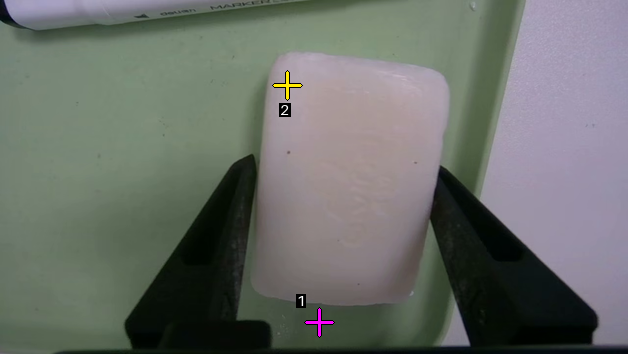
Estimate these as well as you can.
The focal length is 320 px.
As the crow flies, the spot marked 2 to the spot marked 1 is 104 mm.
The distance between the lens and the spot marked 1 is 142 mm.
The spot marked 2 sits 100 mm from the camera.
